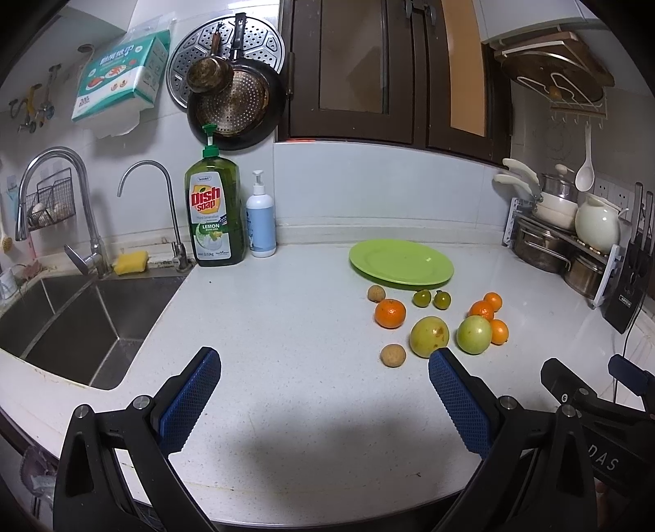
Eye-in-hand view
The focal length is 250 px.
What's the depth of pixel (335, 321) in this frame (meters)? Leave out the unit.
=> 0.350
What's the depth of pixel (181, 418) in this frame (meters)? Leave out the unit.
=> 0.067
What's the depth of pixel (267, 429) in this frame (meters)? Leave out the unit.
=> 0.198
